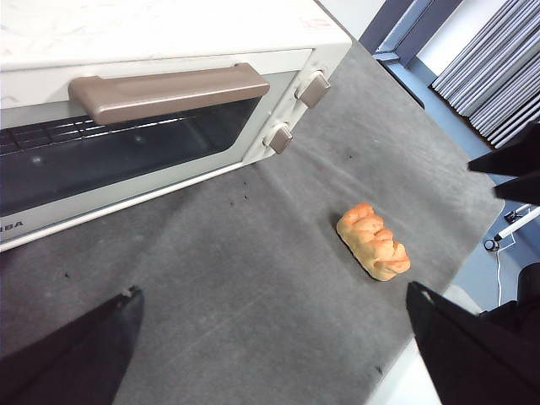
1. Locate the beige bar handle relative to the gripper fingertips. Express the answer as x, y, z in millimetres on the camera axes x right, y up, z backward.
(-63, 96, -102)
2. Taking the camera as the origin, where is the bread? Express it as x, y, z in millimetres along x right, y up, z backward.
(122, -49, -484)
